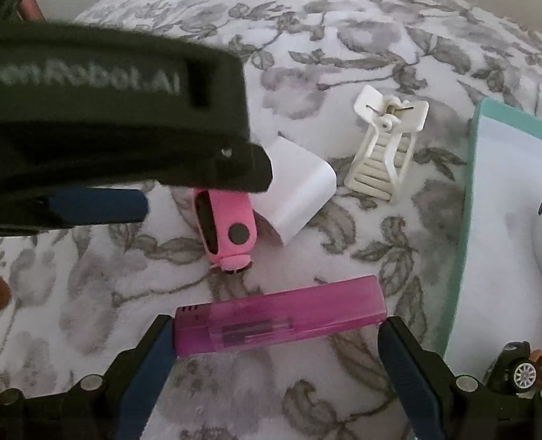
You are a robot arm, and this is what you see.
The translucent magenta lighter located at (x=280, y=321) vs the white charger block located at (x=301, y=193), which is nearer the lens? translucent magenta lighter
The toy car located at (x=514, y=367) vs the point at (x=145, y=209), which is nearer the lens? toy car located at (x=514, y=367)
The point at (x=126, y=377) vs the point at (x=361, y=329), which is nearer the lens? point at (x=126, y=377)
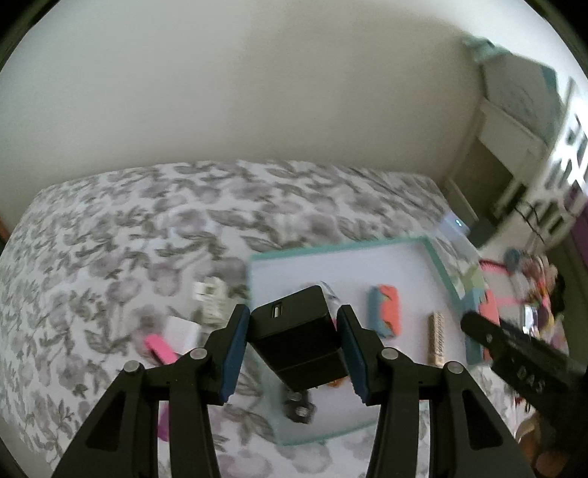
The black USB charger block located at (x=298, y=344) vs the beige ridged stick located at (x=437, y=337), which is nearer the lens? black USB charger block
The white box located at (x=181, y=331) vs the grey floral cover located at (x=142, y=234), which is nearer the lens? white box
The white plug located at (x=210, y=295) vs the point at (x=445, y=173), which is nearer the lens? white plug located at (x=210, y=295)
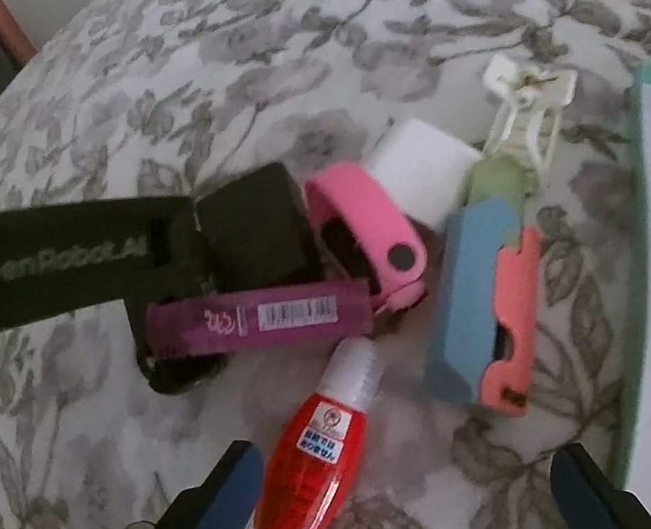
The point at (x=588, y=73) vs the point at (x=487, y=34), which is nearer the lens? point at (x=588, y=73)
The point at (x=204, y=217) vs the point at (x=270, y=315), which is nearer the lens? point at (x=270, y=315)
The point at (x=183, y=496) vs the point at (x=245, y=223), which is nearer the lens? point at (x=183, y=496)
